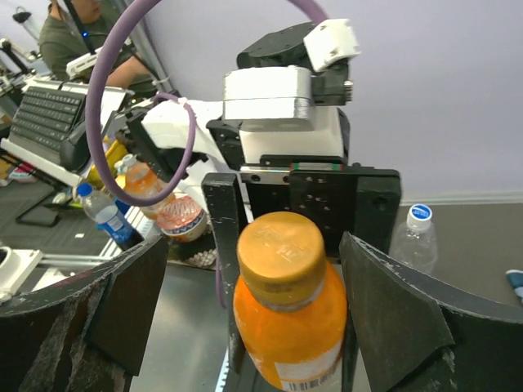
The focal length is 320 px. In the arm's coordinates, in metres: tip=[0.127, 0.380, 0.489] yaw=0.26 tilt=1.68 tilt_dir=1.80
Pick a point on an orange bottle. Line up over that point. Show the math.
Orange bottle: at (289, 293)
Going straight down, the gripper lands at: (253, 242)
Offset right in the image ~ 0.013 m
Offset up in the image ~ -0.024 m
Image right, in the arm's axes = (cos(yaw), sin(yaw)) = (cos(0.26), sin(0.26)) = (0.966, 0.257)
Image up, in the arm's axes = (-sin(yaw), cos(yaw)) = (-0.257, 0.966)
Move = offset right * image right + offset up * image up = 0.013 * (0.966, 0.257) + (-0.024) * (-0.257, 0.966) = (0.019, -0.020) m
New position = tip + move = (0.127, 0.380) + (0.019, -0.020) = (0.146, 0.360) m
Length of the move = sqrt(0.019**2 + (-0.020)**2) = 0.028 m
Already lined up (within 0.02 m)? 0.028 >= 0.02, so no
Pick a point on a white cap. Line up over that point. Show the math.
White cap: at (420, 212)
Going straight down, the gripper lands at: (253, 242)
Offset right in the image ~ 0.172 m
Offset up in the image ~ 0.216 m
Image right, in the arm's axes = (cos(yaw), sin(yaw)) = (cos(0.26), sin(0.26)) = (0.966, 0.257)
Image up, in the arm's axes = (-sin(yaw), cos(yaw)) = (-0.257, 0.966)
Move = offset right * image right + offset up * image up = 0.172 * (0.966, 0.257) + 0.216 * (-0.257, 0.966) = (0.111, 0.253) m
New position = tip + move = (0.127, 0.380) + (0.111, 0.253) = (0.238, 0.633) m
Length of the move = sqrt(0.111**2 + 0.253**2) = 0.276 m
Already lined up (within 0.02 m)? 0.276 >= 0.02, so no
